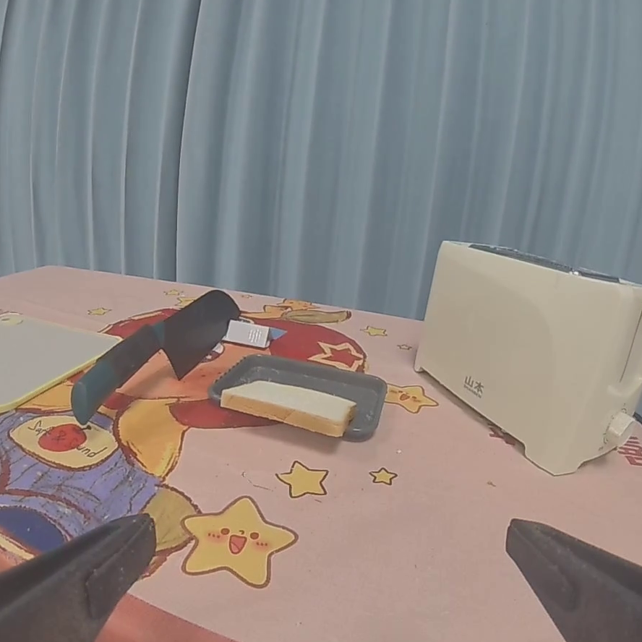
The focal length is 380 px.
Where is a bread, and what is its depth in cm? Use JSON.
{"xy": [327, 414], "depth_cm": 28.1}
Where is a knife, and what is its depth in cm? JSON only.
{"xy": [197, 329], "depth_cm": 39.7}
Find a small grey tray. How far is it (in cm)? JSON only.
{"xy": [365, 391], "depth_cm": 37.5}
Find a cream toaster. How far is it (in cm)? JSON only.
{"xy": [548, 348], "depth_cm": 27.9}
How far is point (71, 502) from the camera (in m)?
0.201
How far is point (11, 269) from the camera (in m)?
1.515
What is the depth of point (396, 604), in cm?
17.2
